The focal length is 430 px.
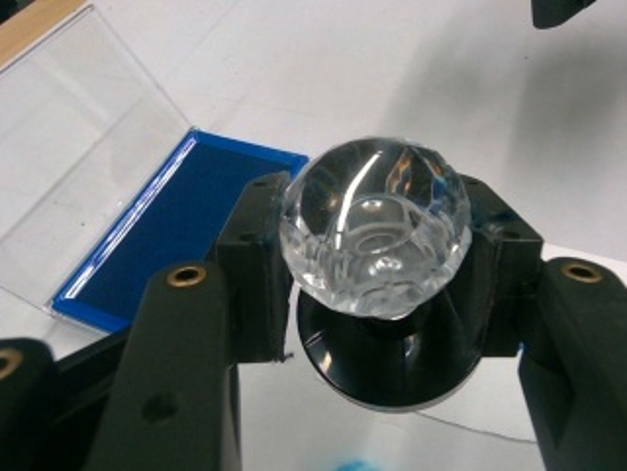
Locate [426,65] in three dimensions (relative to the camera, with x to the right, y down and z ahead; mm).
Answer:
(86, -130, 320)

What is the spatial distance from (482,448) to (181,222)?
0.185m

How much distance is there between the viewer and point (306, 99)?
1.025 ft

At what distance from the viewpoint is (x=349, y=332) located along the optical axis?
9.9 cm

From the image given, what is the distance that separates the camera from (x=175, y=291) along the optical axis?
2.70 inches

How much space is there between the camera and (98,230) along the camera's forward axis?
26.3 cm

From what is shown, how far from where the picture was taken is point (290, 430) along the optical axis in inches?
7.28

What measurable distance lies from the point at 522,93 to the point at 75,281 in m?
0.303

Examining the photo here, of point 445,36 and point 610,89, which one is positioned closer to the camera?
point 610,89

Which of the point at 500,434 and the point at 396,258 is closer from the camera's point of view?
the point at 396,258

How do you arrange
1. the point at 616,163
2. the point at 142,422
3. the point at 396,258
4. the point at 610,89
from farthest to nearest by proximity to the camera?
the point at 610,89 > the point at 616,163 > the point at 396,258 > the point at 142,422

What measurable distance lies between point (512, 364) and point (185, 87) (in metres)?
0.297

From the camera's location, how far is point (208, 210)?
0.242 metres

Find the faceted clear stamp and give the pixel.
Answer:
(375, 228)

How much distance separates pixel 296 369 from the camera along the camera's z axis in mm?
200

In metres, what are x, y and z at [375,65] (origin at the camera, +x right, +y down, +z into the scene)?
(0.048, -0.131, 0.326)

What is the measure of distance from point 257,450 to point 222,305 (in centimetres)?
14.2

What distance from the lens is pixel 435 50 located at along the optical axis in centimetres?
33.0
